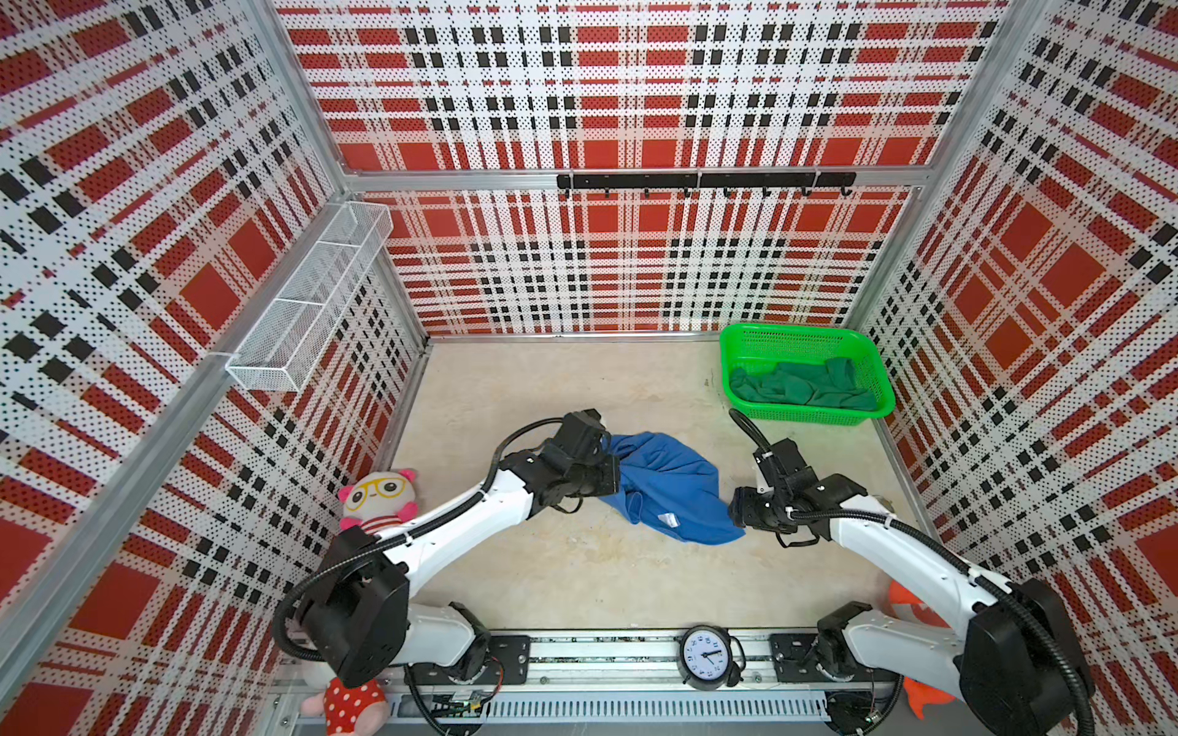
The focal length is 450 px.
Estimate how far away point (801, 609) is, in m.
0.816
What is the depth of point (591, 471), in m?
0.712
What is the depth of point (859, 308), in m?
1.168
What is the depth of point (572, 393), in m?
1.116
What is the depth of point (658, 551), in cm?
86.6
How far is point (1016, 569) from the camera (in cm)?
75.3
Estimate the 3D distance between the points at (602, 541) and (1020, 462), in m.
0.731
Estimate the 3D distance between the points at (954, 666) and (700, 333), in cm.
93.5
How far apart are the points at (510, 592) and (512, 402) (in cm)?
43.8
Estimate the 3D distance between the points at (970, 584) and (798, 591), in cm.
42.1
